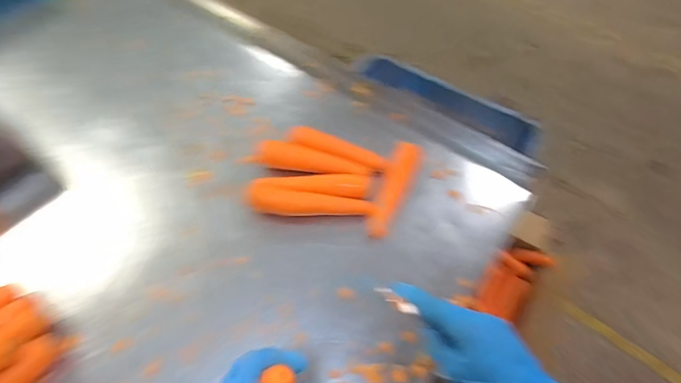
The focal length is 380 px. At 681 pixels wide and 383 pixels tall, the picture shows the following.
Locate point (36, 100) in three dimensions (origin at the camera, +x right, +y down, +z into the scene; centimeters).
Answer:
(-58.3, -17.4, 72.1)

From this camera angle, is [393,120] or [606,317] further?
[606,317]

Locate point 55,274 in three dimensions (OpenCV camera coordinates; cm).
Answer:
(-43.1, 12.6, 56.8)

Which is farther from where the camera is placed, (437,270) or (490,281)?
(490,281)

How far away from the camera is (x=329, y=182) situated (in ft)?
2.092

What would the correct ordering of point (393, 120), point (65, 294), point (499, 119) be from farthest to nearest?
point (499, 119)
point (393, 120)
point (65, 294)

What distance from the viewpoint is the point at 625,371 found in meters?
1.240

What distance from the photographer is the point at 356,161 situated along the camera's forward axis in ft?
2.136

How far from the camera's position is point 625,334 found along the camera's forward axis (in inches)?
51.09

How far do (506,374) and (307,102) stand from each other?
20.94 inches

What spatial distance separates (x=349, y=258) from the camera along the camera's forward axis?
1.897 ft

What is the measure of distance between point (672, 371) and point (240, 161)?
149.5 centimetres

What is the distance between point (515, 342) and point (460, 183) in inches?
13.02

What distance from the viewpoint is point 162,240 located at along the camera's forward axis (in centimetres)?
60.5

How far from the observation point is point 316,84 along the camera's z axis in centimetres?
73.1

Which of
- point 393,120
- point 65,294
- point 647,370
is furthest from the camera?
point 647,370

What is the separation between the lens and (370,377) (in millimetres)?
503

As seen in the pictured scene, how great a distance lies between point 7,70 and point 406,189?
794 mm

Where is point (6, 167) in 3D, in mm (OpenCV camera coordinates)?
(-601, -42, 676)

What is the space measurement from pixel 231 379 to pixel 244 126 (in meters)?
0.491

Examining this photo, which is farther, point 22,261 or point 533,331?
point 533,331

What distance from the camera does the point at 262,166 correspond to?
0.661 meters

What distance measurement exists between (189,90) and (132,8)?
314mm
